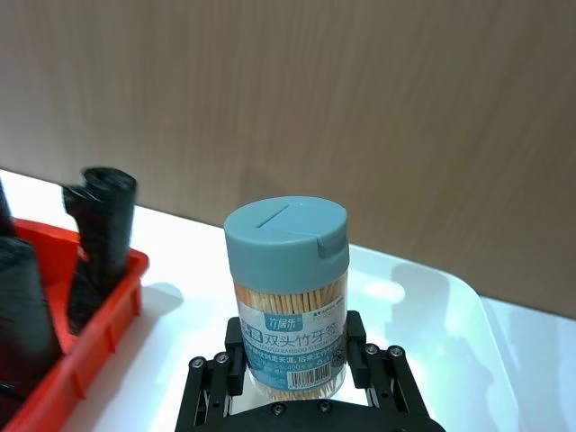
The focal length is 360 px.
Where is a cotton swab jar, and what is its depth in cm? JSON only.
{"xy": [286, 242], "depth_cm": 10.9}
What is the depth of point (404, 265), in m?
0.351
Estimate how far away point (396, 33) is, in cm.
34.9
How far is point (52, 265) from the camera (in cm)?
37.6
